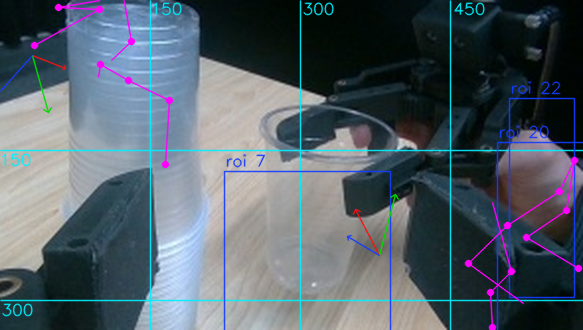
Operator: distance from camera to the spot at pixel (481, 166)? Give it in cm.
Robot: 21
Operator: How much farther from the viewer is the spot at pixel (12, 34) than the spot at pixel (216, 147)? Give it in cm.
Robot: 163
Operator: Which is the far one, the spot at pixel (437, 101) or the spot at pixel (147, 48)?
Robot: spot at pixel (437, 101)
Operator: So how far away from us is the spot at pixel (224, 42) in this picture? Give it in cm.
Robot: 119
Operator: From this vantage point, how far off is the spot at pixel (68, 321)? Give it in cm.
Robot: 7
